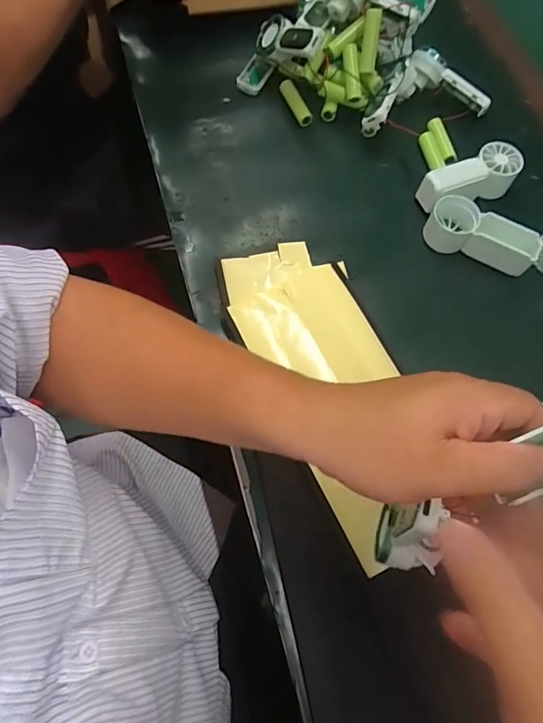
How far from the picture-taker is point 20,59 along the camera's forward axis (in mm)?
423

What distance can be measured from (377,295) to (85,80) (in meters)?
0.432

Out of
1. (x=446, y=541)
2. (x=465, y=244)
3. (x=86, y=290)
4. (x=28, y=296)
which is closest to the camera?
(x=446, y=541)

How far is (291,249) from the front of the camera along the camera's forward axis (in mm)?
409

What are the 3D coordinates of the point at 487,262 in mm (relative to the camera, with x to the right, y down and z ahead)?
(191, -88, 421)

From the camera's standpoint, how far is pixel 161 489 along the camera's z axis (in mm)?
467

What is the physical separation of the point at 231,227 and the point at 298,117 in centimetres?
14.3

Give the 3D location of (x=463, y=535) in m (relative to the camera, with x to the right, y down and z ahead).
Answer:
(0.078, 0.071, 0.196)

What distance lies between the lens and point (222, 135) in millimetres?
472

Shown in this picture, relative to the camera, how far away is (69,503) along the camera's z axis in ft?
0.879

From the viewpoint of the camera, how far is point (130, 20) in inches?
20.37

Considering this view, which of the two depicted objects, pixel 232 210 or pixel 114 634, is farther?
pixel 232 210

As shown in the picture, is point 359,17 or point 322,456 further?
point 359,17

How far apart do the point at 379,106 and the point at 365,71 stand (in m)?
0.042

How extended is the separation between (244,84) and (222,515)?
17.30 inches

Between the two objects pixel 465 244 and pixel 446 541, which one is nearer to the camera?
pixel 446 541

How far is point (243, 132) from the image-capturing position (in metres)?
0.473

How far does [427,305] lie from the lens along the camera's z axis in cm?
45.0

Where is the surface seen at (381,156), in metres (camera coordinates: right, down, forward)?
(0.109, -0.204, 0.471)

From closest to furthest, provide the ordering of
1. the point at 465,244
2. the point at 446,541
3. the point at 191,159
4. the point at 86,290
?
1. the point at 446,541
2. the point at 86,290
3. the point at 465,244
4. the point at 191,159

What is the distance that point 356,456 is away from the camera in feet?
0.706

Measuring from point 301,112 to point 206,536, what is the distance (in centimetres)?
42.8

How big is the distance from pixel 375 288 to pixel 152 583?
29.8cm
